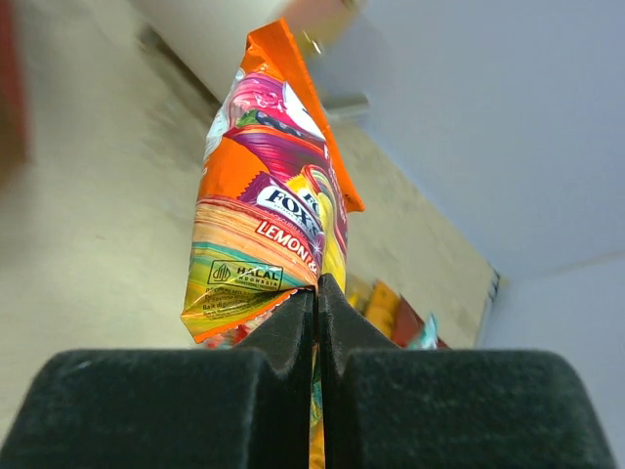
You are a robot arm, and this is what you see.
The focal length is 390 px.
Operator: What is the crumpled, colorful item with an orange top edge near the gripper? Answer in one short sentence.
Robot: It is a Fox's candy packet.
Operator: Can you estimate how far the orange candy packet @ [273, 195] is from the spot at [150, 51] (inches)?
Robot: 18.0 inches
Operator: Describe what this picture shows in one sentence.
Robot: A black gripper is at a colorful Fox's candy packet, with a few other packets and a blurry pale surface behind it.
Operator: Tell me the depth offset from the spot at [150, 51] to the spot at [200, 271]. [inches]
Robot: -14.1 inches
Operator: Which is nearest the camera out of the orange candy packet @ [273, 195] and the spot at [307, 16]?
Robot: the orange candy packet @ [273, 195]
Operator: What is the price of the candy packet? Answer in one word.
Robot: Unknown
